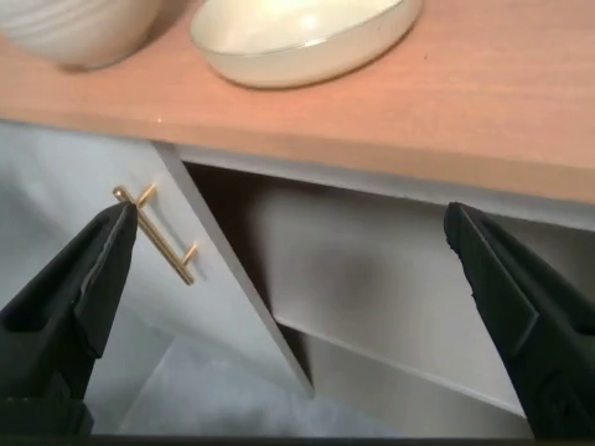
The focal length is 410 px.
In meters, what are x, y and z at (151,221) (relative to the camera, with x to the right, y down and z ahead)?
(-0.149, -0.002, 0.404)

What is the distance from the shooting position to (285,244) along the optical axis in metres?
0.623

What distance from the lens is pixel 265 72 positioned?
0.682 ft

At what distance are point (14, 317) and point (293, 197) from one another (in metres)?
0.611

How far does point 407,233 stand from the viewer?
1.958 ft

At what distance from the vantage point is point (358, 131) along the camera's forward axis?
0.192 metres

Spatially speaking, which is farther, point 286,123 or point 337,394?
point 337,394

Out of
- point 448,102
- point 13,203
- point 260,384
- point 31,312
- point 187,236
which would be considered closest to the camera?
point 31,312

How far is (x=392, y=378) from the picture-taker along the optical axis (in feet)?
2.367

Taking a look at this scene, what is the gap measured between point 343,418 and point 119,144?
2.365 ft

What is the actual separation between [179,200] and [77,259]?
10.44 inches

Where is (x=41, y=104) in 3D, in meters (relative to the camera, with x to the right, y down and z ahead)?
(-0.192, -0.089, 0.288)

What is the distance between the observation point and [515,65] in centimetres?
20.5

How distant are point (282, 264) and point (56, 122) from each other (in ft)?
1.241

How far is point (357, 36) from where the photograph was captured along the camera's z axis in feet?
0.649

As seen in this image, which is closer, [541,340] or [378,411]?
[541,340]

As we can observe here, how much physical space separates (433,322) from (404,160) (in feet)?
1.215

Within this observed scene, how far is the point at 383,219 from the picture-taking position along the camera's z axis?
0.620 meters

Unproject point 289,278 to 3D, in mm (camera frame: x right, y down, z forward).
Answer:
(-12, 79, 585)

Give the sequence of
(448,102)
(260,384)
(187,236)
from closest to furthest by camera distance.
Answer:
(448,102)
(187,236)
(260,384)

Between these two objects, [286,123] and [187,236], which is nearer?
[286,123]

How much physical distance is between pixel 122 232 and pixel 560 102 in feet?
0.599

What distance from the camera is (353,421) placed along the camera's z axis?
815 mm
